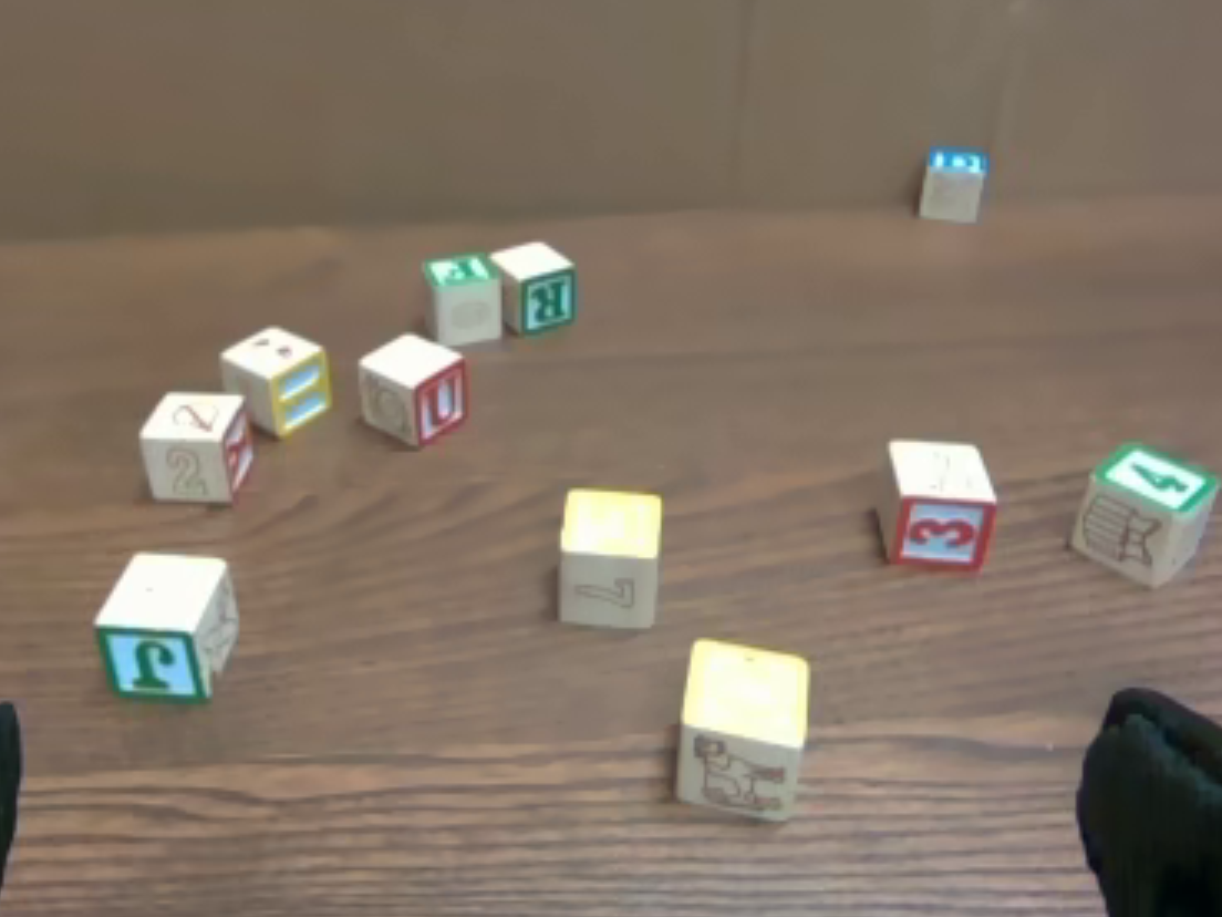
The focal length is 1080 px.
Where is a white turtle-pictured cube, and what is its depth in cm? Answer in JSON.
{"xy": [167, 616], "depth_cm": 30.4}
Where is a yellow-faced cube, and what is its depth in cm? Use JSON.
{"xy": [745, 699], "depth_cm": 27.4}
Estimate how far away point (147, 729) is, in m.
0.308
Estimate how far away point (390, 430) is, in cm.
43.1
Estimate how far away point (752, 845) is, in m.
0.271
